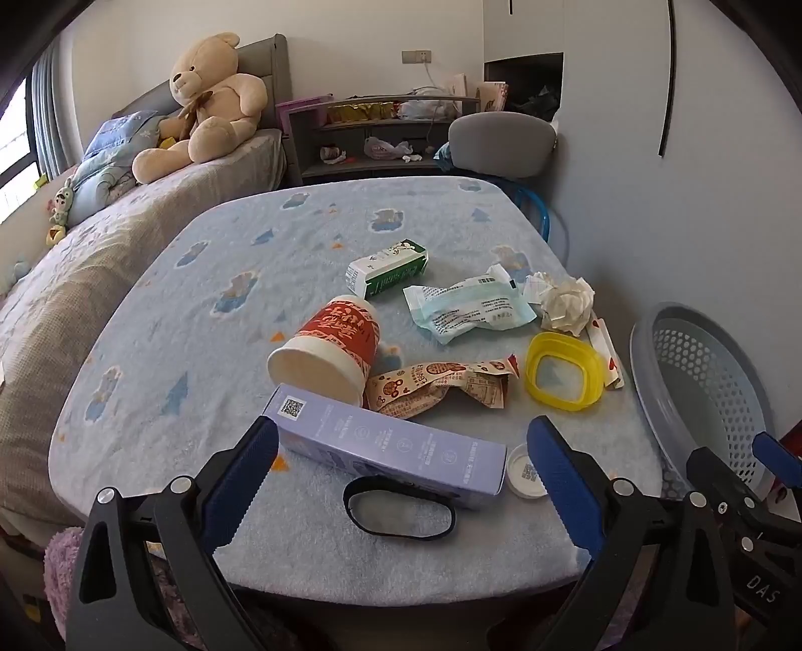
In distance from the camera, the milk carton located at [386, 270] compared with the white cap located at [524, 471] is farther.
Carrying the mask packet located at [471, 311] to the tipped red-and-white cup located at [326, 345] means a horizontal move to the left in the frame.
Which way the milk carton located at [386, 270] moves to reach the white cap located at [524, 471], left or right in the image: right.
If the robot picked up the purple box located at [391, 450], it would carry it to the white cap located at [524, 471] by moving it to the right in the frame.
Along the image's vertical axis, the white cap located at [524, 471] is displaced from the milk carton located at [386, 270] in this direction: down.
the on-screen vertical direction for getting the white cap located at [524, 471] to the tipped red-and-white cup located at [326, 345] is up
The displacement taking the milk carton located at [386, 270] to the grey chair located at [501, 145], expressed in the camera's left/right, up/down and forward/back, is 317 millimetres right, 525 millimetres up and 461 millimetres forward.
